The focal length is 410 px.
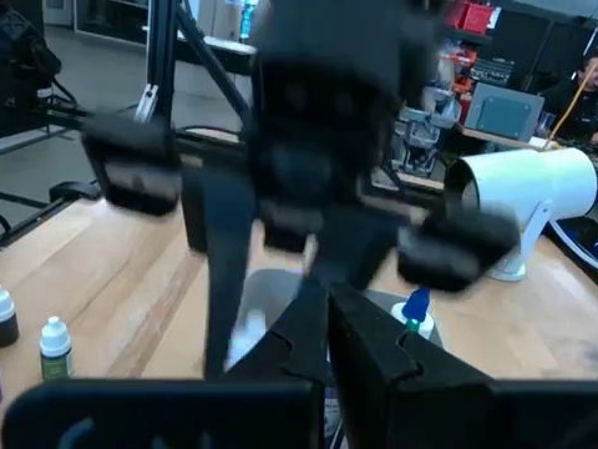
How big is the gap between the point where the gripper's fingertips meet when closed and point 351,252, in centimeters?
4.6

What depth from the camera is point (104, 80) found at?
3548mm

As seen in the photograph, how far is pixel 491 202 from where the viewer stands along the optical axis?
0.487 meters

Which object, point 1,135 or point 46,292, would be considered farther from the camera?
point 1,135

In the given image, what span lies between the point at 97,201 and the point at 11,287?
18.6 cm

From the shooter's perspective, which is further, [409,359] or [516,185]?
[516,185]

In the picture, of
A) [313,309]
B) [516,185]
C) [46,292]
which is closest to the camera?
[313,309]

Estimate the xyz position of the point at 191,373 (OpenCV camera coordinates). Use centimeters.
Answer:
(-8.0, 11.0, 29.6)

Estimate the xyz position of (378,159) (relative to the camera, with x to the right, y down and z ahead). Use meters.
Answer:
(0.032, -0.027, 0.166)

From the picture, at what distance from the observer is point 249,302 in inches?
11.41

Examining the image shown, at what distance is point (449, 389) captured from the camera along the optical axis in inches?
1.73

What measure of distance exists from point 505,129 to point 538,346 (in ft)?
6.454

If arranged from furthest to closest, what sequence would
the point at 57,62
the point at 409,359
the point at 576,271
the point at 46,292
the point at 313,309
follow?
the point at 57,62
the point at 576,271
the point at 46,292
the point at 313,309
the point at 409,359

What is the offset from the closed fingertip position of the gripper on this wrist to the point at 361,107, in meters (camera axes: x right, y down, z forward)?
(0.015, -0.061, 0.037)

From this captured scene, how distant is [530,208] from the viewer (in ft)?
1.617

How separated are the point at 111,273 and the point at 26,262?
0.253 ft

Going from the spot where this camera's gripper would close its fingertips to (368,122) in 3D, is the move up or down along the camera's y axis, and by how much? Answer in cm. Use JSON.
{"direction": "up", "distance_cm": 5.7}

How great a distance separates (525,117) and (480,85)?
282mm

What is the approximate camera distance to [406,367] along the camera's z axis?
2.44 inches

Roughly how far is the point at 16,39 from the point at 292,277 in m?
0.646

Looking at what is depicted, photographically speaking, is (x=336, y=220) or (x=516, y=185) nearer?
(x=336, y=220)

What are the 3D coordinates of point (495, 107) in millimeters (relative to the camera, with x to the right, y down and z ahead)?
(1001, -595, 2082)

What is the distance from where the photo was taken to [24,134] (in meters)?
2.693

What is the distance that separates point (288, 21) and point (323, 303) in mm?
93

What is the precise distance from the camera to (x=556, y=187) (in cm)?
48.8

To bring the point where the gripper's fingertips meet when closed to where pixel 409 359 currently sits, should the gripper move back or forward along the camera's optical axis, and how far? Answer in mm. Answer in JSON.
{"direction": "back", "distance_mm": 45}

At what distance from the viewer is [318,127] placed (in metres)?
0.162
